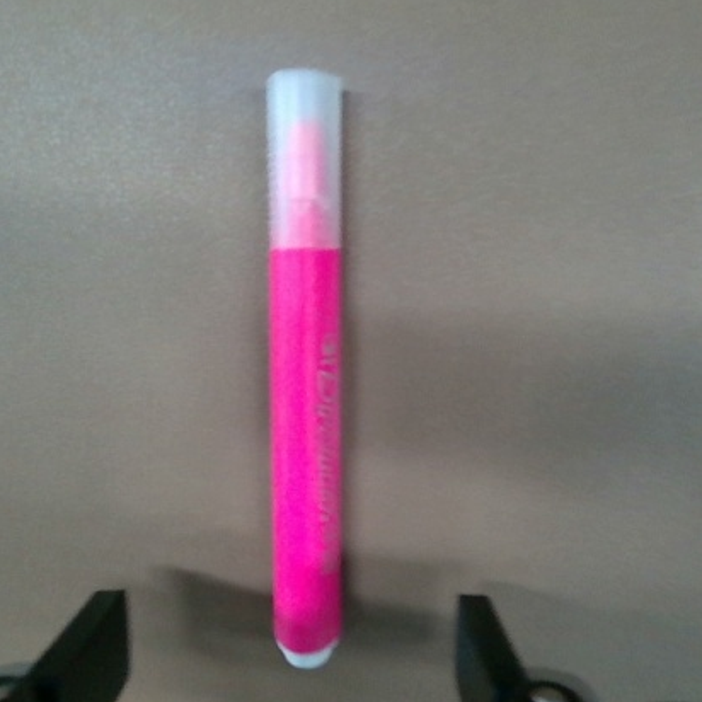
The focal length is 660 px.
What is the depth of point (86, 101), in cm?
14.6
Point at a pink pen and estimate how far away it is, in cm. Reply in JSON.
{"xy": [305, 96], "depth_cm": 13.2}
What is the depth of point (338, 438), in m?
0.150
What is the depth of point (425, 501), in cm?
15.6
